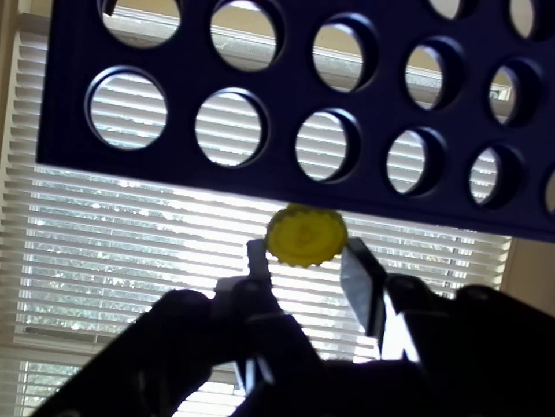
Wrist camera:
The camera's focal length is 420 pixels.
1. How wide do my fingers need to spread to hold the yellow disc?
approx. 3.1 cm
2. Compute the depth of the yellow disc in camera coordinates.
approx. 16.2 cm
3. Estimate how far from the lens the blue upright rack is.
approx. 14.7 cm
